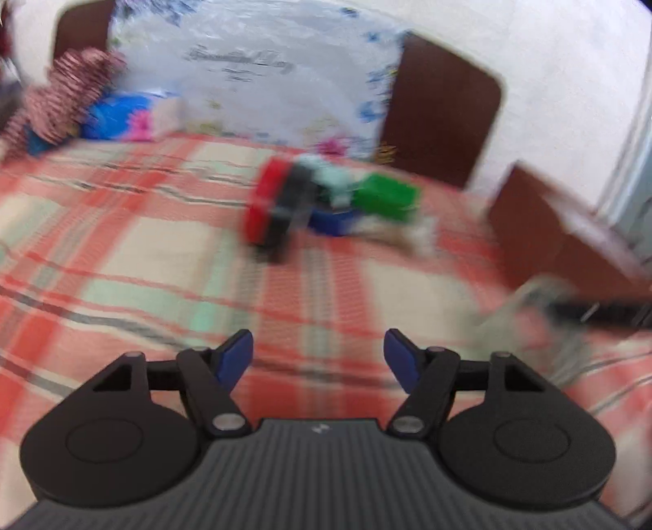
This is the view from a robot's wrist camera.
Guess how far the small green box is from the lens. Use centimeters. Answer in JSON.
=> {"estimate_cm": 28.5}
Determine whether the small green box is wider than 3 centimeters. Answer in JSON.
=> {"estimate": true}
